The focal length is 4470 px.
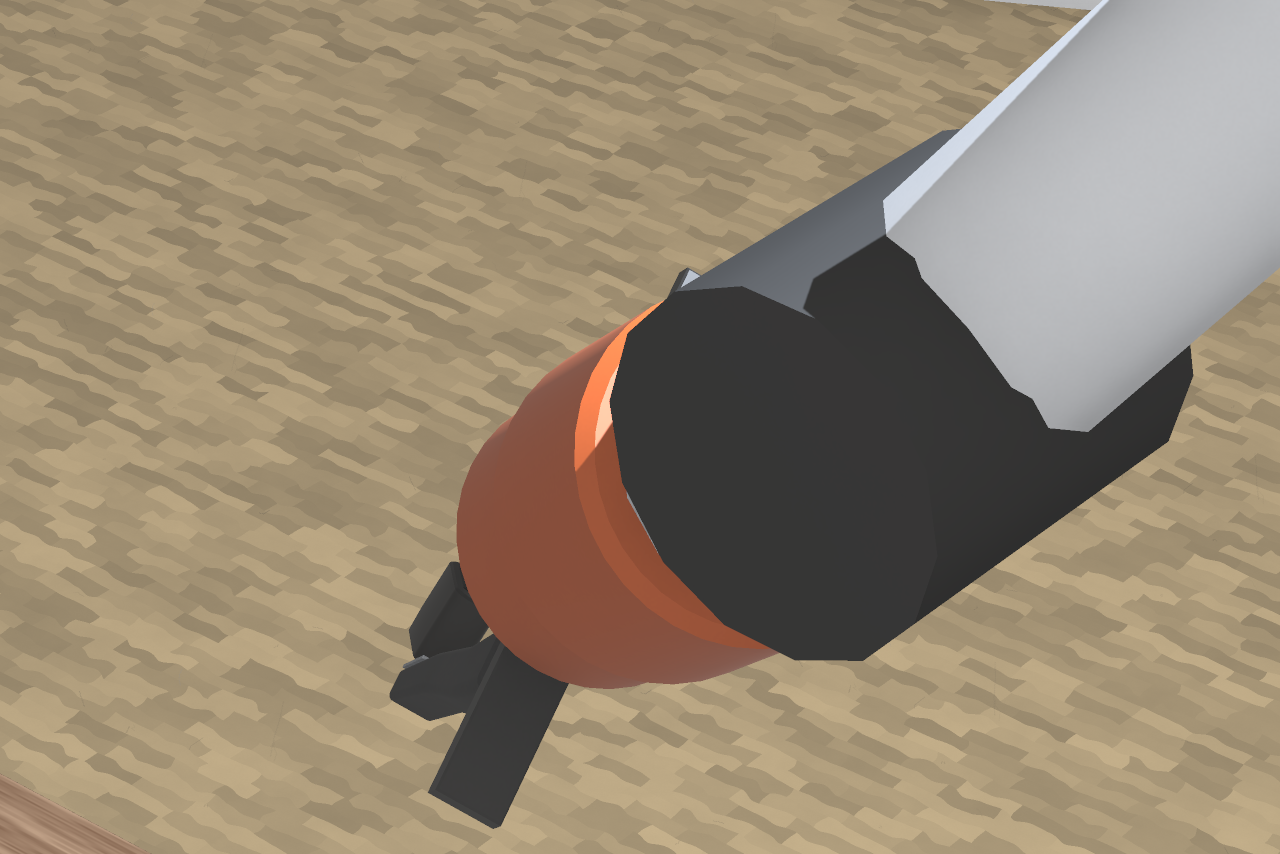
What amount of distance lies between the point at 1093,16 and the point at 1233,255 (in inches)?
1.85

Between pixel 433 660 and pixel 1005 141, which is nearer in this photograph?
pixel 1005 141

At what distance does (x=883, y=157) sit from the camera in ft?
11.337

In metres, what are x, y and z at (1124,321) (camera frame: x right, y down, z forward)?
(0.081, -0.018, 0.750)

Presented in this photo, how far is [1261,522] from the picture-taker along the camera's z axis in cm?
303.6

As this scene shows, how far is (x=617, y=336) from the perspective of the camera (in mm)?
852

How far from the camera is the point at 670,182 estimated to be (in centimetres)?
341.4

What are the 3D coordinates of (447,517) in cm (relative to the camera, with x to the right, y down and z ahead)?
(-13.0, 6.1, 301.6)

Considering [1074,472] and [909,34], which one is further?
[909,34]

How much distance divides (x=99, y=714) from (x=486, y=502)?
1.944 meters

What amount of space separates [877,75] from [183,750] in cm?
103.4

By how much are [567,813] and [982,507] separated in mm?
2004

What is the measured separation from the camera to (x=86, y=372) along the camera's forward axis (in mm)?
3161

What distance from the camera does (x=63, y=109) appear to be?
11.443ft

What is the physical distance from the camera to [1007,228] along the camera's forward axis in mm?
749

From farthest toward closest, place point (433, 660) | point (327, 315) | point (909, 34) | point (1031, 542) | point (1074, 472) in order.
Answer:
point (909, 34)
point (327, 315)
point (1031, 542)
point (433, 660)
point (1074, 472)

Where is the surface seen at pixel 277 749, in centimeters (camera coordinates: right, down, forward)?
(-22.6, 20.1, 279.0)

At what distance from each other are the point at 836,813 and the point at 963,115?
0.916 metres

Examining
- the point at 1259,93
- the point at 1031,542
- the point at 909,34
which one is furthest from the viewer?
the point at 909,34

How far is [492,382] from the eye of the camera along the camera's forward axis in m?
3.163

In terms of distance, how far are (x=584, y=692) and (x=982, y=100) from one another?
867 millimetres

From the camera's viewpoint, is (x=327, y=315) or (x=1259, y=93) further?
(x=327, y=315)

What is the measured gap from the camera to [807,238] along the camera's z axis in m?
0.767
